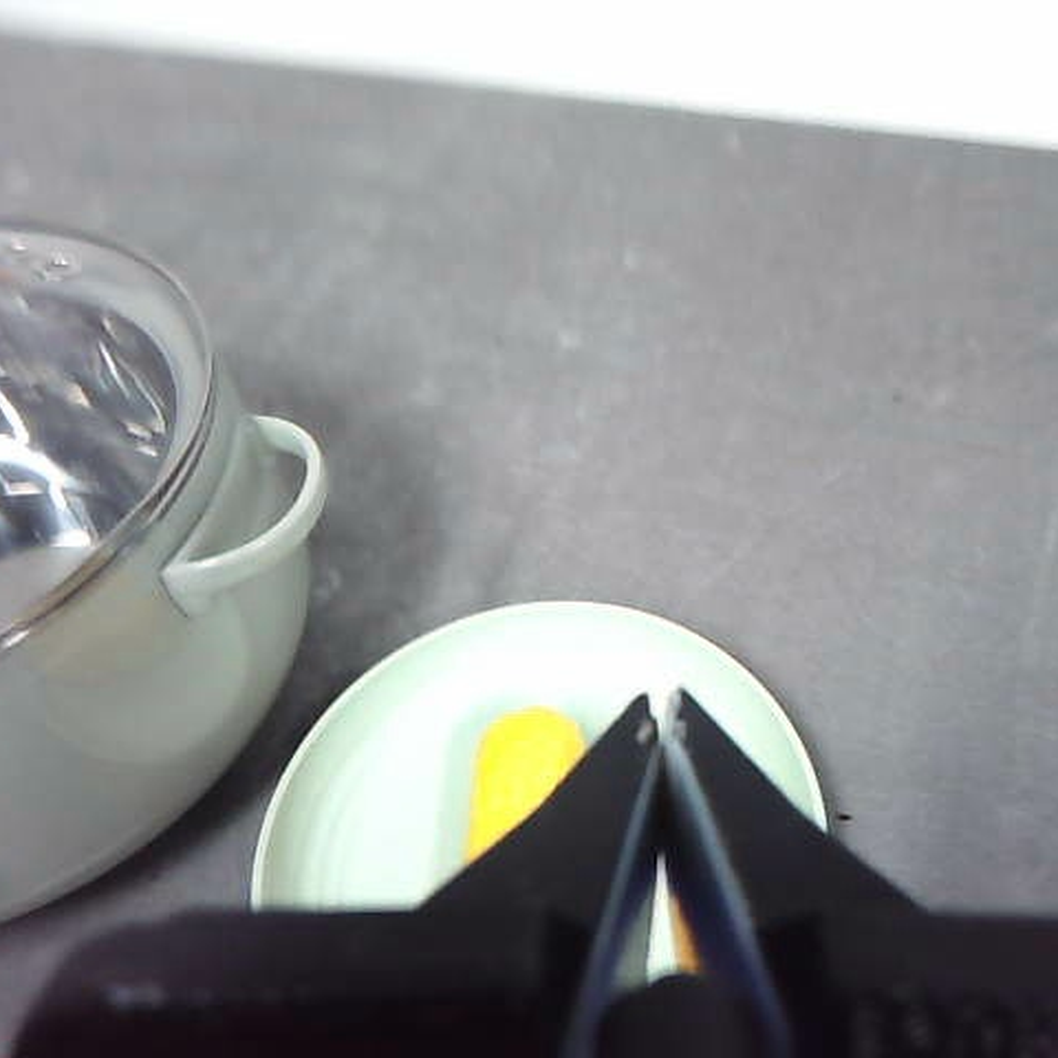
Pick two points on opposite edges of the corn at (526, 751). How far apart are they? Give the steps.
Real size ≈ 5.0 cm
Edge pixels: (468, 821), (559, 713)
Size in the image = sqrt((559 - 468)^2 + (821 - 713)^2) = 141 px
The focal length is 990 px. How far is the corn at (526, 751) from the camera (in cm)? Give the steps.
Depth = focal length * real size / size in the image = 990 * 5.0 / 141 = 35.1 cm
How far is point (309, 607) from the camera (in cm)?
44.8
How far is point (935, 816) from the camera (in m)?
0.387
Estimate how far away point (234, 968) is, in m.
0.053
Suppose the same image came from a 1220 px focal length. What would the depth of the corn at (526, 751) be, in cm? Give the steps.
Depth = focal length * real size / size in the image = 1220 * 5.0 / 141 = 43.3 cm
